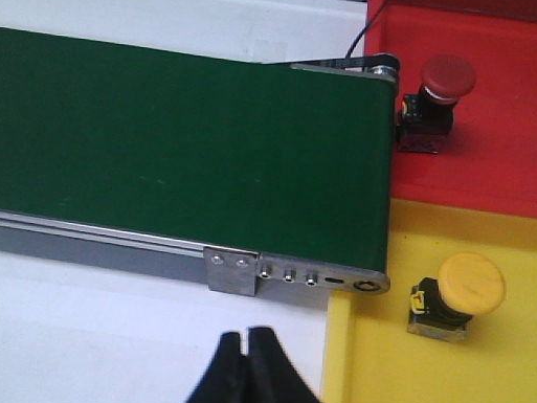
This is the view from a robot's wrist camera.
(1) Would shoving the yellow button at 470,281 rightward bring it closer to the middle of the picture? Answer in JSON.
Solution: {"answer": "no"}
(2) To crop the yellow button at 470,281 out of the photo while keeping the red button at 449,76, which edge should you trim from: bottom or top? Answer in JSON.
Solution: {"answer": "bottom"}
